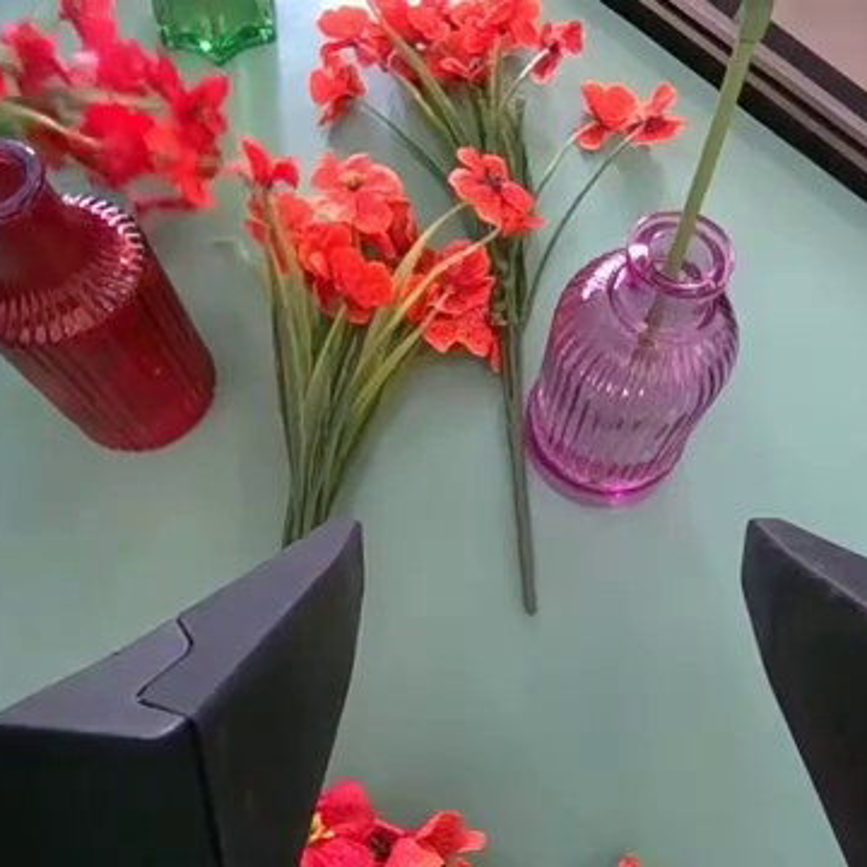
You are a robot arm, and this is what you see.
### To push the pink vase near (644, 328) away from the orange-red flower near (499, 201), should I put my hand on the left or right side of the pink vase near (644, 328), as seen from the camera?
Left.

### Moving the pink vase near (644, 328) only sideways to close the gap with the orange-red flower near (499, 201), does it go left or right?
Left.

